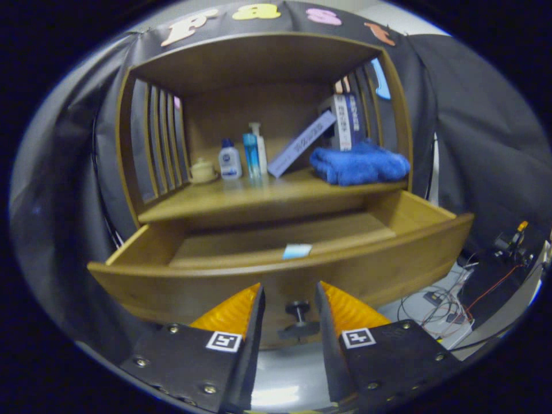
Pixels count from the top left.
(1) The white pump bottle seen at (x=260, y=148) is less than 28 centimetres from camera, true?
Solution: No
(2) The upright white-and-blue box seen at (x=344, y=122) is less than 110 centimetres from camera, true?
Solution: Yes
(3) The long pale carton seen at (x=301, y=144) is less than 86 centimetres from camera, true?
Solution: Yes
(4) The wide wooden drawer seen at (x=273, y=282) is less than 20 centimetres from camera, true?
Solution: Yes
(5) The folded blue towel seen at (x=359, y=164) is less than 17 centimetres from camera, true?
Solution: No
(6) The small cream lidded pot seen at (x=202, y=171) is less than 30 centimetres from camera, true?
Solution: No
